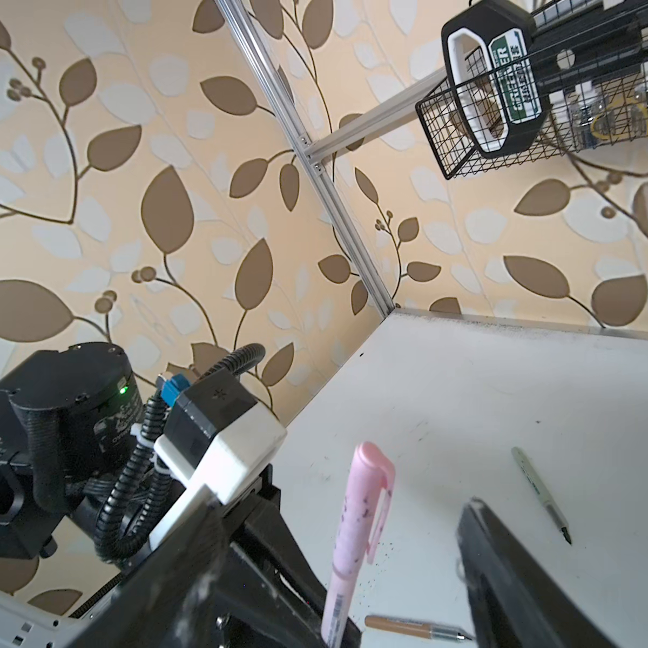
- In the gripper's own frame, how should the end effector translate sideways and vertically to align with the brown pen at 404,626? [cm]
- 7.4 centimetres right, then 37.5 centimetres down.
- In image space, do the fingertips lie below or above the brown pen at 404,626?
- Above.
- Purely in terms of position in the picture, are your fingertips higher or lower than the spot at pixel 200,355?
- Lower.
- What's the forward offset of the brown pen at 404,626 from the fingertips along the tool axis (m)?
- 0.153 metres.
